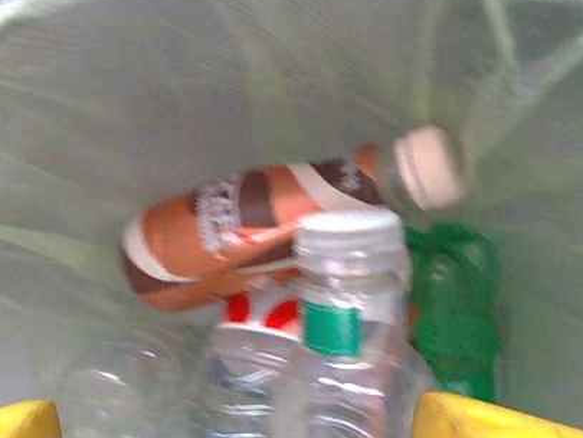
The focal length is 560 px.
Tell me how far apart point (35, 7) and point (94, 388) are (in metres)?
0.183

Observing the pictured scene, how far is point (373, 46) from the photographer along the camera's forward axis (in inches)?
7.57

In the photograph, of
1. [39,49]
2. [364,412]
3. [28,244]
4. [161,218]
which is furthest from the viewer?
[161,218]

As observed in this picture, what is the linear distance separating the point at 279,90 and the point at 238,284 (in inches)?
3.63

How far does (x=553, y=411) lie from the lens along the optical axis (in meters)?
0.244

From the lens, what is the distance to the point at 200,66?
8.56 inches

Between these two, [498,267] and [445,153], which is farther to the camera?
[498,267]

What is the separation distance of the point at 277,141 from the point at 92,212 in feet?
0.306

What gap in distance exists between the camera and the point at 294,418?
0.211 metres

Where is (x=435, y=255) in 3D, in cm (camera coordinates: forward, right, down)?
(28.7, 7.0, 1.8)

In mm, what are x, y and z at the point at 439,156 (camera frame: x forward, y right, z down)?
(226, 57, -24)

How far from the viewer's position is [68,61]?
19.4 centimetres

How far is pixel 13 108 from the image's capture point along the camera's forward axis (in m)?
0.196

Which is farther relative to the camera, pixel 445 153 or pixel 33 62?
pixel 445 153

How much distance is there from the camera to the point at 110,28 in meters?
0.190

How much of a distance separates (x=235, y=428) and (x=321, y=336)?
81 mm

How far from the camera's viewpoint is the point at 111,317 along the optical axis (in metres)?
0.297

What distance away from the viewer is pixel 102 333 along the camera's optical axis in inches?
11.46

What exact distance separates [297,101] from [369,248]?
73 millimetres

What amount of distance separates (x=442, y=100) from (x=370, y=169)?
5.3 cm

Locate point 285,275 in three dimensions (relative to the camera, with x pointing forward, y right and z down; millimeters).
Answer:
(261, -3, 26)

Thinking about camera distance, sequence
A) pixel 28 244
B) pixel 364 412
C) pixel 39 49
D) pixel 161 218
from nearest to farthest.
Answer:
pixel 39 49
pixel 364 412
pixel 28 244
pixel 161 218
